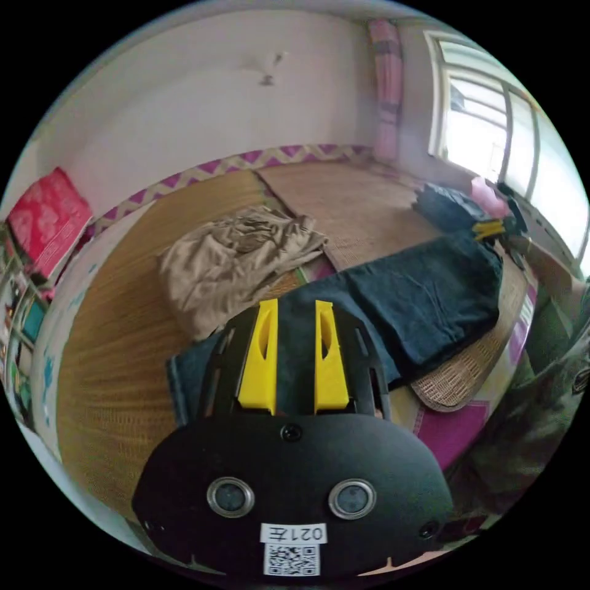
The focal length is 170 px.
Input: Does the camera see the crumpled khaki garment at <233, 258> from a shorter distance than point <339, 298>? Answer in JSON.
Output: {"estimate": false}
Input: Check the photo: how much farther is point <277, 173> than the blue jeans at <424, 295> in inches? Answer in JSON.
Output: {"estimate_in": 32.6}
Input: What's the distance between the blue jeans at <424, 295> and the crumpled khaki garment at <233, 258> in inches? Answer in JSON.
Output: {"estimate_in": 18.4}
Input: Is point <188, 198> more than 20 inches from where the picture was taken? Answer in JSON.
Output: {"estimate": true}
